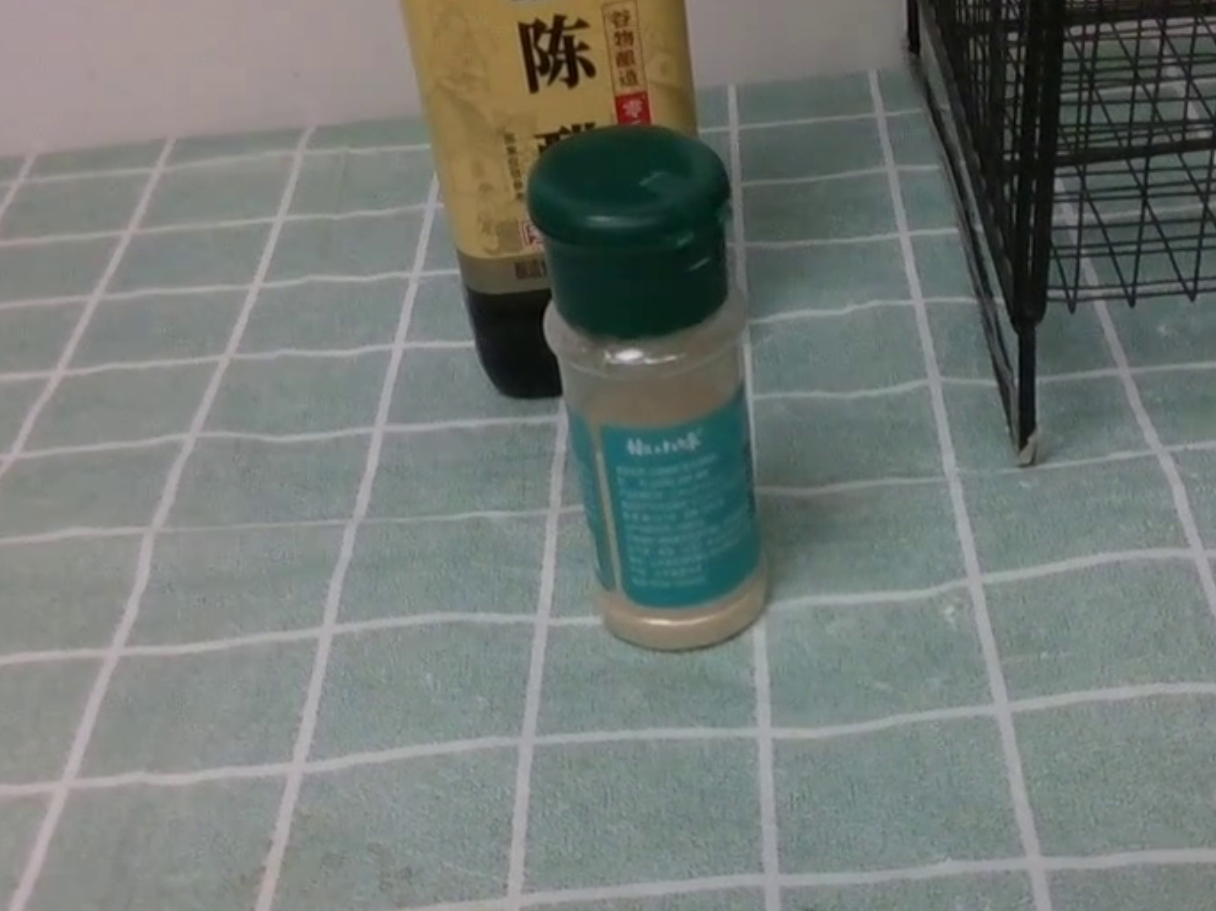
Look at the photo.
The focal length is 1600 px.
Would the shaker at <655, 393> go between two walls 2cm apart? Format: JSON
Answer: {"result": false}
